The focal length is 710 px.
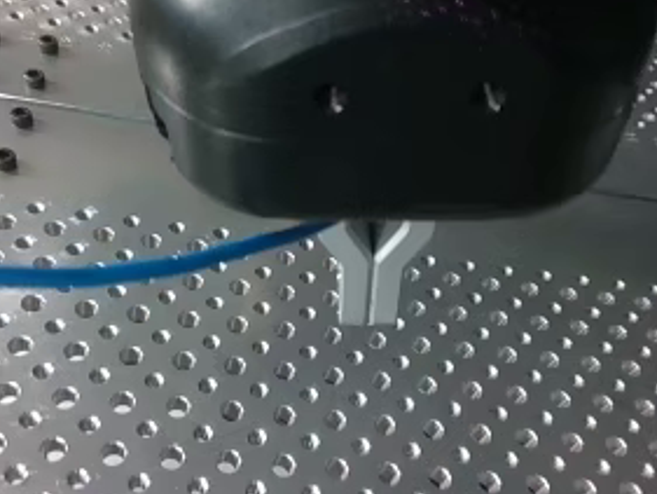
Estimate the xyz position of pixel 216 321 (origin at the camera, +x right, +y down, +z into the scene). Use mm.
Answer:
(-46, 31, 291)

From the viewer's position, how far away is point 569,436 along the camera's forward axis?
0.967 feet

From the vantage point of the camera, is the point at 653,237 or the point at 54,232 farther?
the point at 653,237

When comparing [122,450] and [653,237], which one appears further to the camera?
[653,237]

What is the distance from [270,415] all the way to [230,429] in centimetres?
1.6

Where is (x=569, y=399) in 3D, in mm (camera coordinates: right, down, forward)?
(104, 66, 306)

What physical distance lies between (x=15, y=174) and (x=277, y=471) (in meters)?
0.179

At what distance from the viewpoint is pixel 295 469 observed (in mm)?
257

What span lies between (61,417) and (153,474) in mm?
39

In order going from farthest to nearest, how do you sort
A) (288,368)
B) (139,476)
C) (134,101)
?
1. (134,101)
2. (288,368)
3. (139,476)

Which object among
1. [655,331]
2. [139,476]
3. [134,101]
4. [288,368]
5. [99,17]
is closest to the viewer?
[139,476]

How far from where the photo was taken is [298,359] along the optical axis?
28.9cm

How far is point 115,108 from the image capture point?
363 millimetres

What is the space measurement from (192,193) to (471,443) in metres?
0.168

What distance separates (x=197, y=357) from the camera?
0.913 ft

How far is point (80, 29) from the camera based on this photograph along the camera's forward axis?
39.9 cm

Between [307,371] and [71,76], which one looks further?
[71,76]

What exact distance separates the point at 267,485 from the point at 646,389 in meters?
0.179

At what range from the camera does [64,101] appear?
0.357 m

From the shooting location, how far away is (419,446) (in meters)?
0.275

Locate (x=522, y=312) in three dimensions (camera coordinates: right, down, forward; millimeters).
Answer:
(91, 31, 333)

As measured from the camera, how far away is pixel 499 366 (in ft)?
1.014

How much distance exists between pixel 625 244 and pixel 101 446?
28.3cm
